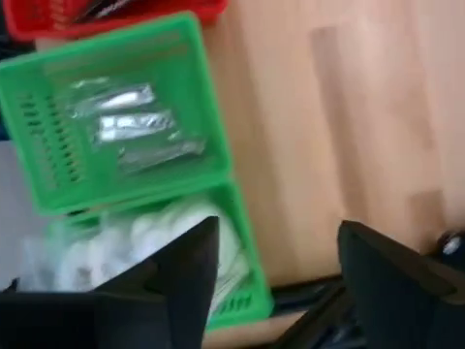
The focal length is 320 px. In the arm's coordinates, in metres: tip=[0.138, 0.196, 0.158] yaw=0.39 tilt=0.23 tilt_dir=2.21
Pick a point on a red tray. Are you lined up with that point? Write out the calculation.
Red tray: pixel (39, 18)
Where the gripper would land: (274, 170)
Offset right in the image ≈ -0.176 m
Offset up in the image ≈ 0.118 m
Image right, in the arm's axes = (cos(yaw), sin(yaw)) = (cos(0.39), sin(0.39)) = (0.925, 0.380)
Image up, in the arm's axes = (-sin(yaw), cos(yaw)) = (-0.380, 0.925)
Move = offset right × image right + offset up × image up = -0.176 × (0.925, 0.380) + 0.118 × (-0.380, 0.925) = (-0.208, 0.042) m
Target = tip + move = (0.138, 0.196) + (-0.208, 0.042) = (-0.070, 0.238) m
Distance to move = √((-0.208)² + 0.042²) = 0.212 m
Lined up (within 0.02 m)? 0.212 ≥ 0.02, so no
